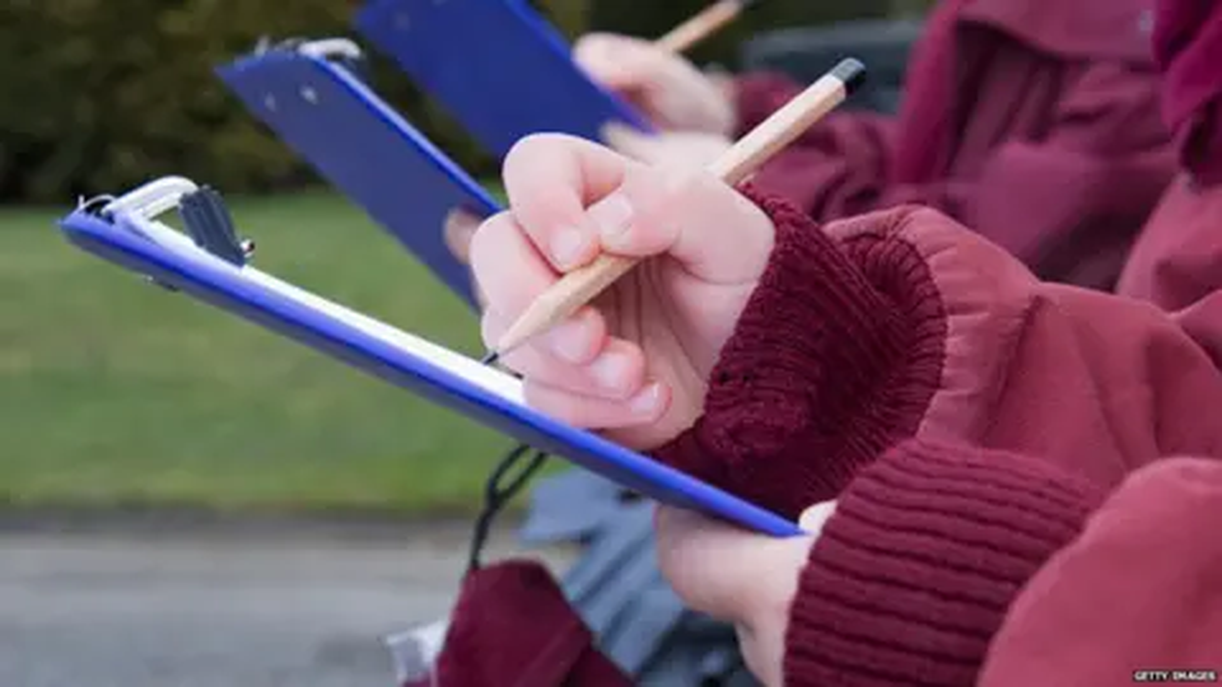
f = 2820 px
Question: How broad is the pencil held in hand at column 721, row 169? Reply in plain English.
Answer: Around 7 millimetres, I'd say.

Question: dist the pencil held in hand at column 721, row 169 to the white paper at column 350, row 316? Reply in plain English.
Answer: Around 116 millimetres, point to point.

